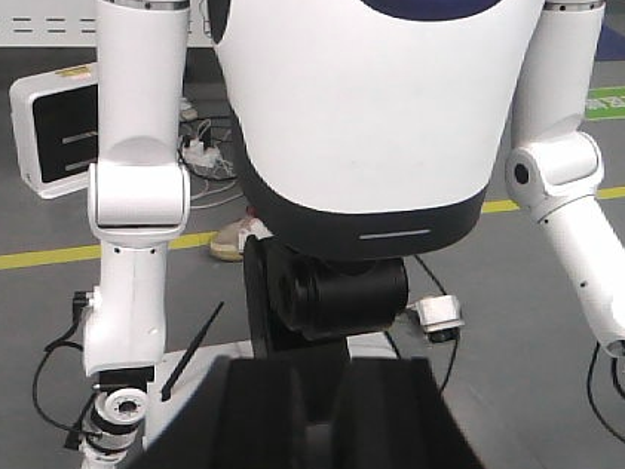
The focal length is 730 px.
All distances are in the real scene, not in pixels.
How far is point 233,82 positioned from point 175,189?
0.123 meters

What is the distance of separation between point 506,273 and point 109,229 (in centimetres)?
153.7

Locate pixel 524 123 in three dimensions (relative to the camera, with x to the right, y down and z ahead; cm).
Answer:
(24.5, -12.8, 83.9)

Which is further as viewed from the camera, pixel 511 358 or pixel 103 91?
pixel 511 358

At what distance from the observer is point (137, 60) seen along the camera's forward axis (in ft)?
2.147

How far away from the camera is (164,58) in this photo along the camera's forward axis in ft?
2.178

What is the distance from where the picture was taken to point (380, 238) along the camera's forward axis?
2.368 feet

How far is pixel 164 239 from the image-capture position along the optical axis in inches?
29.43

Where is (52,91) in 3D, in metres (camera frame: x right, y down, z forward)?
(-0.725, -0.401, 2.048)

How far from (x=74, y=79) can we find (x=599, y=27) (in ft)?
5.436

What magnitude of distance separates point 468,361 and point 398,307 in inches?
37.78

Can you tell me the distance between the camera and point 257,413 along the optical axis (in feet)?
0.330

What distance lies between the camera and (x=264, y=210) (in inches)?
28.52

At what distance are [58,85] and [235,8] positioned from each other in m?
1.591

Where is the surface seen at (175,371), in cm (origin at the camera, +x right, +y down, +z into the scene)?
(-21.9, 22.0, 117.8)

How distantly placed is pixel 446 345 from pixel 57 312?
3.123ft

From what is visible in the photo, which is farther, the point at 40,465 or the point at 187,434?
the point at 40,465

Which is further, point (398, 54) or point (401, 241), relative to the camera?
point (401, 241)

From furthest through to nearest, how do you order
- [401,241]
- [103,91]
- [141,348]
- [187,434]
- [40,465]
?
[40,465]
[141,348]
[401,241]
[103,91]
[187,434]

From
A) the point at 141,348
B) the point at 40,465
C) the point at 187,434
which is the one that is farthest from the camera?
the point at 40,465

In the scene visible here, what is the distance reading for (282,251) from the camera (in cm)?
91.0

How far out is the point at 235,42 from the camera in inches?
25.58

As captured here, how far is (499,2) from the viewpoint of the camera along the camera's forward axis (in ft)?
2.037
